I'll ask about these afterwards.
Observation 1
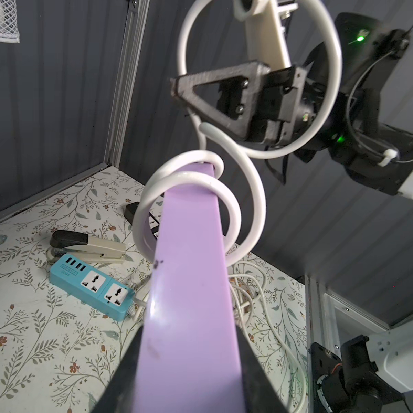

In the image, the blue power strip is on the left.
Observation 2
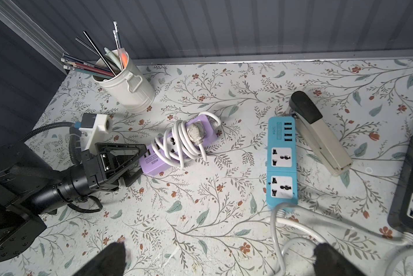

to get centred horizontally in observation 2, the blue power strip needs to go left.
